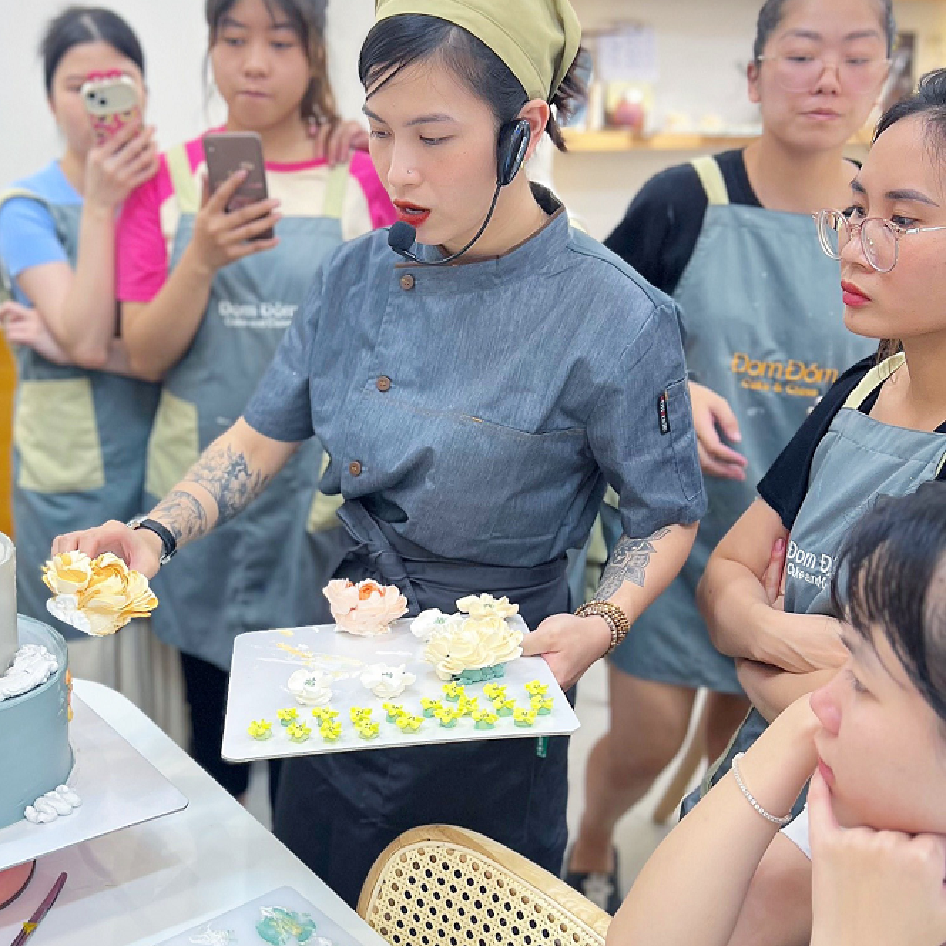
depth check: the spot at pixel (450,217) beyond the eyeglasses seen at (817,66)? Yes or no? No.
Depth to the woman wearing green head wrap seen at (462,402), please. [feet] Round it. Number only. 6
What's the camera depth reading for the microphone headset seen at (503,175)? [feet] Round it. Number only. 6
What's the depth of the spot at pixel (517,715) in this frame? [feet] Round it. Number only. 5
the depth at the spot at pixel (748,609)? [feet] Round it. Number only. 6
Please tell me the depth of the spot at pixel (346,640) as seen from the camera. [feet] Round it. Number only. 6
